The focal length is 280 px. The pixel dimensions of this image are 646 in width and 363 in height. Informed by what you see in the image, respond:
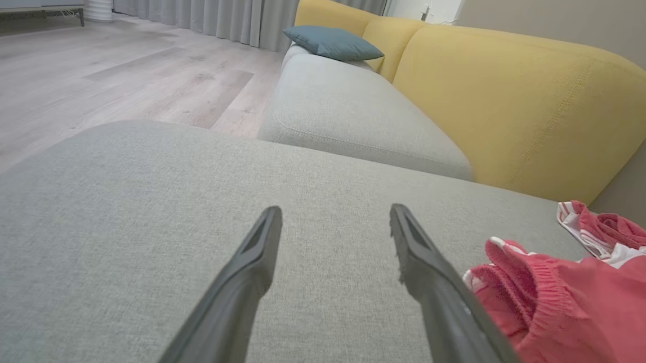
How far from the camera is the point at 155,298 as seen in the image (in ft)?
0.62

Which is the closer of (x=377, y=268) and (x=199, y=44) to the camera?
(x=377, y=268)

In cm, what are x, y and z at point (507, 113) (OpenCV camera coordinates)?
(47.4, -17.4, 68.4)

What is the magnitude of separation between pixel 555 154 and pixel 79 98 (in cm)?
173.6

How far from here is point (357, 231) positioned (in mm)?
288

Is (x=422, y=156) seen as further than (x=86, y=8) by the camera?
No

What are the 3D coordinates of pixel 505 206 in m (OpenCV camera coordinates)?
(0.294, 0.041, 0.426)

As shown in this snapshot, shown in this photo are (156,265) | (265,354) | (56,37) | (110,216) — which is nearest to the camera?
(265,354)

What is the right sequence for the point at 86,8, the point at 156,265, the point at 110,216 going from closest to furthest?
1. the point at 156,265
2. the point at 110,216
3. the point at 86,8

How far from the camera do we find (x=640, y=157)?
61.3 centimetres

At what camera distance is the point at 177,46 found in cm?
243.9

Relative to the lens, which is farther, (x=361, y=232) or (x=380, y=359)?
(x=361, y=232)

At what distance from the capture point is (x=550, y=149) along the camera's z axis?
603mm

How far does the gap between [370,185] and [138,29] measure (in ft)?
10.75

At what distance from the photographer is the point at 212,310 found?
6.3 cm

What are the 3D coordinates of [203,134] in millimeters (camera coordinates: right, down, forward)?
(-183, -73, 432)

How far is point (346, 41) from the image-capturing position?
1639mm

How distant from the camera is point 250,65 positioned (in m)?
2.49

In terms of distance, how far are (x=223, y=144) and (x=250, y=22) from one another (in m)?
3.48

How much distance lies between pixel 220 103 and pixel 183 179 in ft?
4.48

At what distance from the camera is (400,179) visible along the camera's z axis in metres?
0.43

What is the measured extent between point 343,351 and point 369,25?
2725 millimetres

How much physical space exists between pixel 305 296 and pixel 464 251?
0.19 m
